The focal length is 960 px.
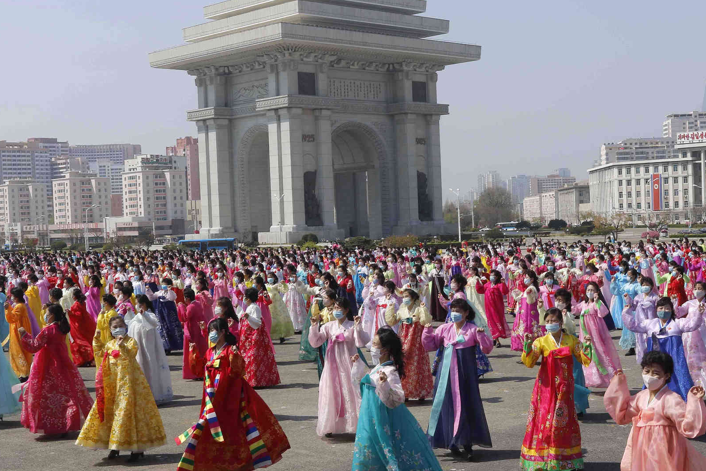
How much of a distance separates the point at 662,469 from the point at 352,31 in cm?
5582

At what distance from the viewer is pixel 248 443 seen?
7.71 metres

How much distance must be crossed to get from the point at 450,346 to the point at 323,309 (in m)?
3.11

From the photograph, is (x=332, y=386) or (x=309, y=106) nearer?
(x=332, y=386)

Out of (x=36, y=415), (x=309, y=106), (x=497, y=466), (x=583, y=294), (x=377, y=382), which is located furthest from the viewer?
(x=309, y=106)

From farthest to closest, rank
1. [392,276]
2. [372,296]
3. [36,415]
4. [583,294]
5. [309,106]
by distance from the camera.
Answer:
[309,106], [392,276], [583,294], [372,296], [36,415]

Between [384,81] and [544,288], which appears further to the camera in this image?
[384,81]

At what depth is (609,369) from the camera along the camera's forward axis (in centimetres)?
1090

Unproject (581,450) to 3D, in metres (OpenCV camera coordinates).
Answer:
(1.94, 1.82, 8.06)

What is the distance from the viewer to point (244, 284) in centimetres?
1824

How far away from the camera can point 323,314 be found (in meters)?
10.9

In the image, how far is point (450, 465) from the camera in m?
8.29

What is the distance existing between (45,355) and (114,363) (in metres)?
1.32

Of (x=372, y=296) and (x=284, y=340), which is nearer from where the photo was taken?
(x=372, y=296)

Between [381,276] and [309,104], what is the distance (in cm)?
4430

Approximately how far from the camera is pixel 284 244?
2273 inches

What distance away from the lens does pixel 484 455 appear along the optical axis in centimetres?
862

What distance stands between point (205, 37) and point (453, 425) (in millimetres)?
59043

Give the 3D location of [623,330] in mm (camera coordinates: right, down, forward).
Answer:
(4227, 1480, 14886)

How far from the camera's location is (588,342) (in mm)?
9091

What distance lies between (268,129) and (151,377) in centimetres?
4815

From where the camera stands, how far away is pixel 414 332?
11.0m

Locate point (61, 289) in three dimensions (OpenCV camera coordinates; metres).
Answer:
(-6.23, 1.15, 20.80)
